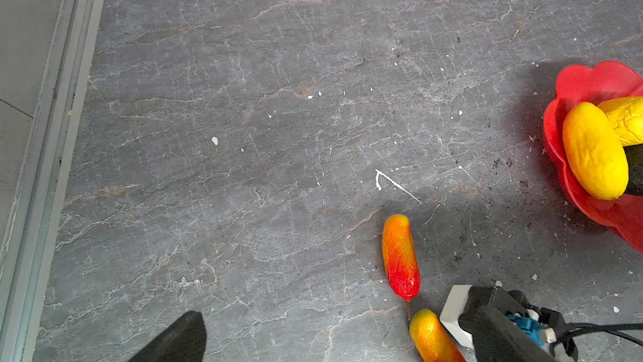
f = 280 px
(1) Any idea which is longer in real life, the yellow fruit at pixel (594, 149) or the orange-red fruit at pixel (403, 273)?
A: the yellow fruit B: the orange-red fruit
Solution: A
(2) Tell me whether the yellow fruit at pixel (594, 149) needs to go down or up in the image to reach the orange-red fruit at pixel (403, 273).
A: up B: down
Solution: B
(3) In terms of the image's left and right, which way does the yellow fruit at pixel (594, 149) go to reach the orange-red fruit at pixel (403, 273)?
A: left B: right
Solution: A
